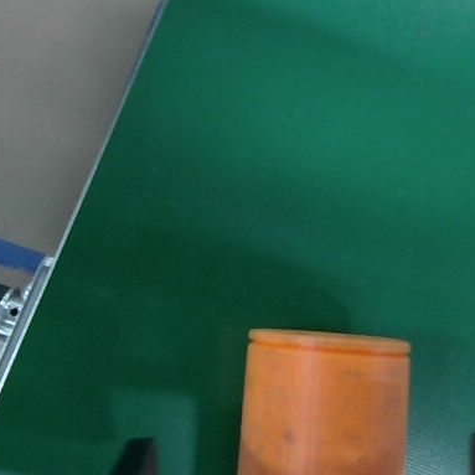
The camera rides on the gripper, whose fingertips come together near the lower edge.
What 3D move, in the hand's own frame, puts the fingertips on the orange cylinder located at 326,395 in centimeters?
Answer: 0.4cm right; 2.1cm up; 0.9cm back
